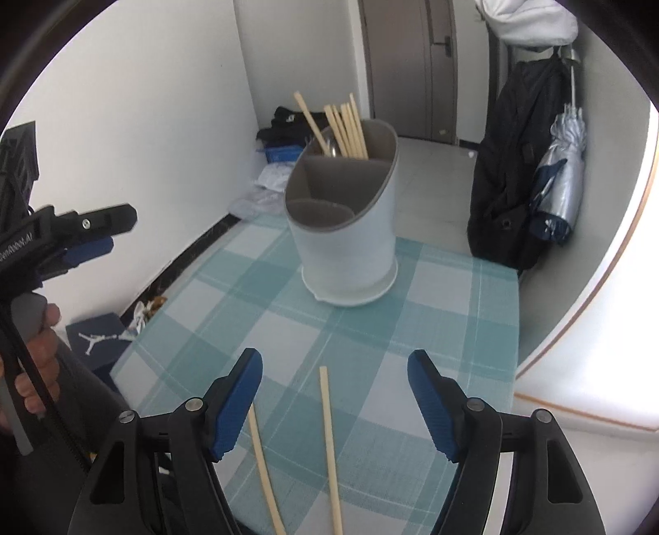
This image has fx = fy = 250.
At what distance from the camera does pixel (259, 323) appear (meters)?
0.28

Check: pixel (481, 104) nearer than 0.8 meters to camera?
no

